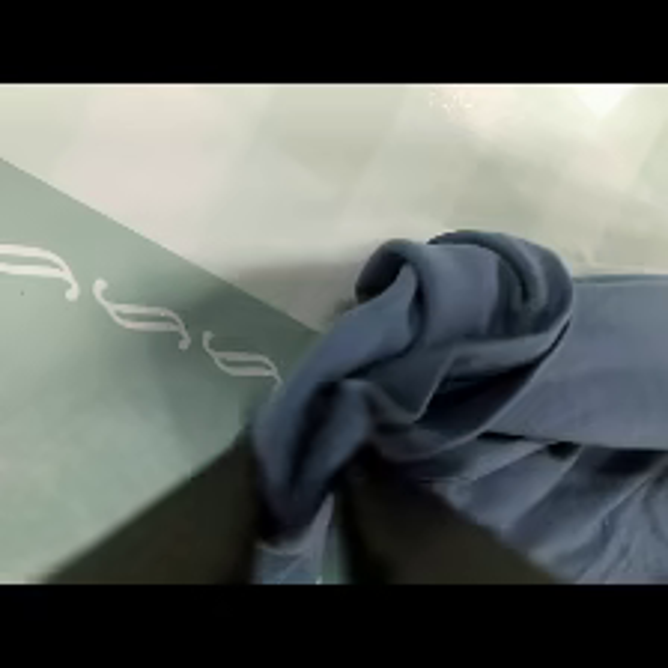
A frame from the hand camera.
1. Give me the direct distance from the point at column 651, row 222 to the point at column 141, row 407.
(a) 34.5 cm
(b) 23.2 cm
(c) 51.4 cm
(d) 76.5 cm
b
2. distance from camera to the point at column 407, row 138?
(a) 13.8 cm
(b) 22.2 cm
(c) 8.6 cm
b
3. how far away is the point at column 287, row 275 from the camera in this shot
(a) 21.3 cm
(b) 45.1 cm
a
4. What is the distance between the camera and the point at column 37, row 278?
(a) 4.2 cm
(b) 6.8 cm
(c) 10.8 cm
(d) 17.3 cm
d
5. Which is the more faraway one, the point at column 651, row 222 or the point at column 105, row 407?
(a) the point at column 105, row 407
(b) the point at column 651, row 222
b
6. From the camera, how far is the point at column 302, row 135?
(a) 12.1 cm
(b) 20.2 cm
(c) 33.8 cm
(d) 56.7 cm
b
